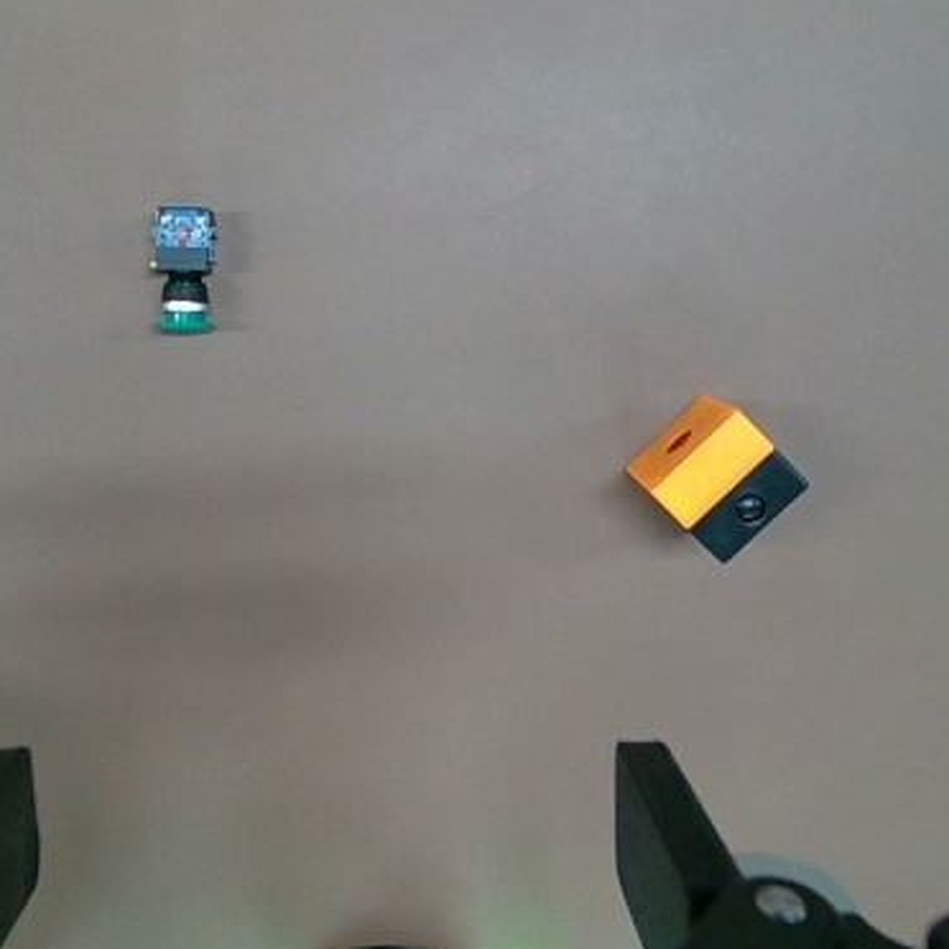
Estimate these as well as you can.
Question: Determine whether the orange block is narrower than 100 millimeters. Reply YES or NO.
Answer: YES.

